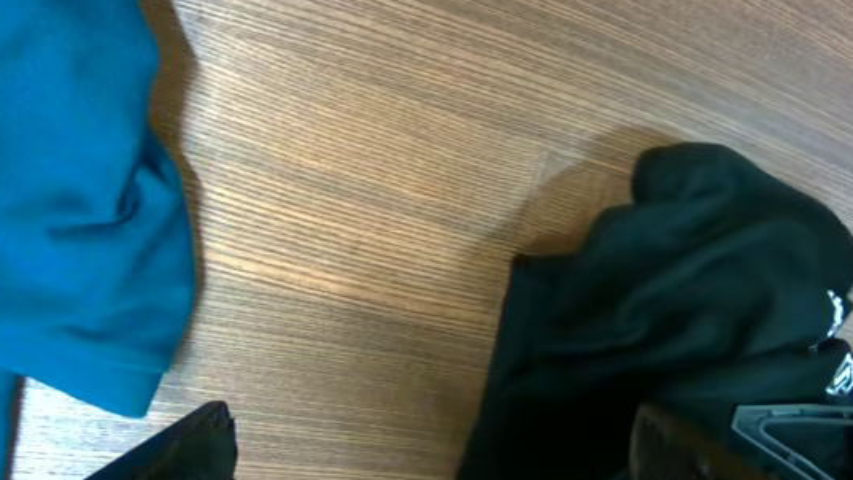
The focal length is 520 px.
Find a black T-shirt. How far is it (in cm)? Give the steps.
Location: (674, 323)
Opposite edges: (461, 459), (832, 214)
Apparent size = √((832 - 461)² + (459 - 214)²) = 445 px
Actual size ≈ 22.6 cm
Depth = focal length · actual size / apparent size = 520 · 22.6 / 445 = 26.4 cm
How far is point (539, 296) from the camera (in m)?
0.265
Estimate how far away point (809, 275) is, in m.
0.242
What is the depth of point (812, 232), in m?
0.244
